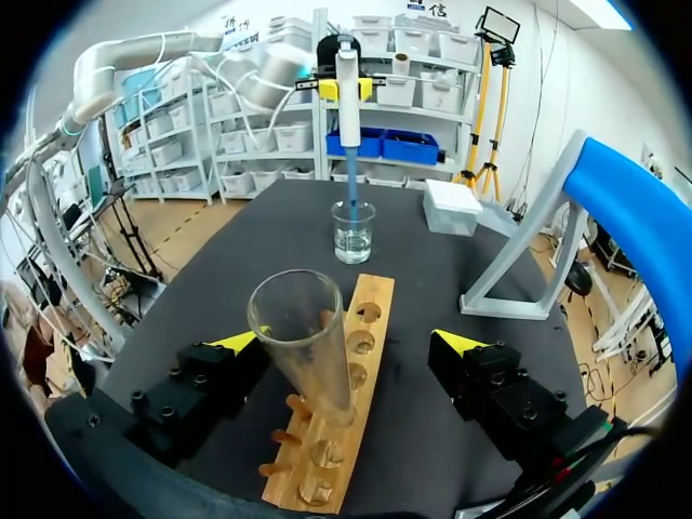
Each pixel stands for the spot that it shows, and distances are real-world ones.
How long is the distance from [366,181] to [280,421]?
1865 mm

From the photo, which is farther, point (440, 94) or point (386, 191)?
point (440, 94)

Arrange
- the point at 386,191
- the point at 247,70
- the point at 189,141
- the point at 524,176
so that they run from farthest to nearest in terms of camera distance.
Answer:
1. the point at 189,141
2. the point at 524,176
3. the point at 386,191
4. the point at 247,70

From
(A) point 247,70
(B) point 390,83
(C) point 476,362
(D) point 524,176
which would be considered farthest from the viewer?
(D) point 524,176

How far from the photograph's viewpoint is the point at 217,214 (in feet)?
6.734

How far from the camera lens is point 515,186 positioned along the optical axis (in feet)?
6.267

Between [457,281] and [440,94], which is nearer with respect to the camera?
[457,281]

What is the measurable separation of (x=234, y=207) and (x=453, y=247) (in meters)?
2.319

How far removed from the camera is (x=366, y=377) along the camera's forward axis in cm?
14.5

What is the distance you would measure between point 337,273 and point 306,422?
222mm

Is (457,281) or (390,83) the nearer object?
(457,281)

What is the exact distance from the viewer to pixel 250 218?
1.562 feet

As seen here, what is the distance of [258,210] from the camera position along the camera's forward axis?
1.662 feet

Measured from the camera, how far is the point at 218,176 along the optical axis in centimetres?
200.9

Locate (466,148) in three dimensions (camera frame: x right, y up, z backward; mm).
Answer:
(1082, 967, -1777)

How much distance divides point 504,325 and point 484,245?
19.5 cm

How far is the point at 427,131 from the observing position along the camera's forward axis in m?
1.874

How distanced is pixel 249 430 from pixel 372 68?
88.96 inches

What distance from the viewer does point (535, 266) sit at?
1.159ft

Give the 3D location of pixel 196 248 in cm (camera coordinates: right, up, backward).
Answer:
(-132.1, 3.6, -163.5)

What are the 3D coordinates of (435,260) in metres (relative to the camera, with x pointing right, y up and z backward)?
(0.145, -0.013, -0.372)

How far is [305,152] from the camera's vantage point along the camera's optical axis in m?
1.729

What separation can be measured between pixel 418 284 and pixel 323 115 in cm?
163.4
